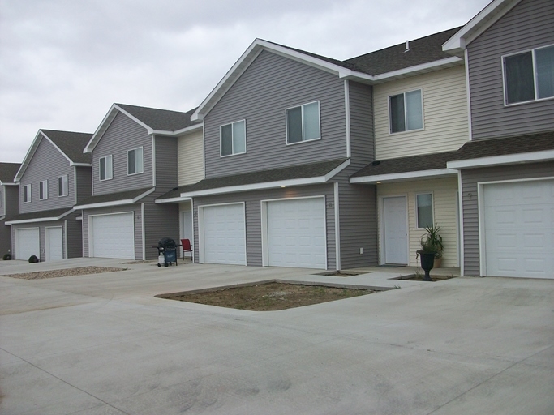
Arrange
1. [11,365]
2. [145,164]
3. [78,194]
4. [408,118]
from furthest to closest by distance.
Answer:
1. [78,194]
2. [145,164]
3. [408,118]
4. [11,365]

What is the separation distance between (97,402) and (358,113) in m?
13.1

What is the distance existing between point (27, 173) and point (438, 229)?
3131cm

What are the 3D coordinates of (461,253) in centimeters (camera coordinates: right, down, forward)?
(455, 113, 1297)

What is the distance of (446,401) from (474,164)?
863 centimetres

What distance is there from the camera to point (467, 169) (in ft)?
42.0

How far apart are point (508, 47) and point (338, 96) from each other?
5214 millimetres

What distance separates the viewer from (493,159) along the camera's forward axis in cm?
1191

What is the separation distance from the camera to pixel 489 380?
16.9ft

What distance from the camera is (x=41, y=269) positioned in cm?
2198

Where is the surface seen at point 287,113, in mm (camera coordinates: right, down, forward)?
(362, -3218, 18094)

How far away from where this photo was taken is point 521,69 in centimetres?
1258

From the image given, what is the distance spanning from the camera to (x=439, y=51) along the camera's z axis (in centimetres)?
1584

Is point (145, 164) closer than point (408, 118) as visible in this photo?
No

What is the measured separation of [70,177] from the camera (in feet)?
104

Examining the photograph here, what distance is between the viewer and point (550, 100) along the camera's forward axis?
12.0m

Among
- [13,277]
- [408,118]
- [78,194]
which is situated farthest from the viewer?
[78,194]

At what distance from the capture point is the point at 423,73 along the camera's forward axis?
15641 millimetres

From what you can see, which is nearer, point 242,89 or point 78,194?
point 242,89

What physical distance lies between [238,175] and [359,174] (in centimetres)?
559

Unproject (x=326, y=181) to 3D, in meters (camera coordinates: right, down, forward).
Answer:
(1.46, -0.75, 15.51)

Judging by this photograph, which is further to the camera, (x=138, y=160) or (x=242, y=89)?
(x=138, y=160)

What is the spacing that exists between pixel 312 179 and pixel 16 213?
32.9 metres
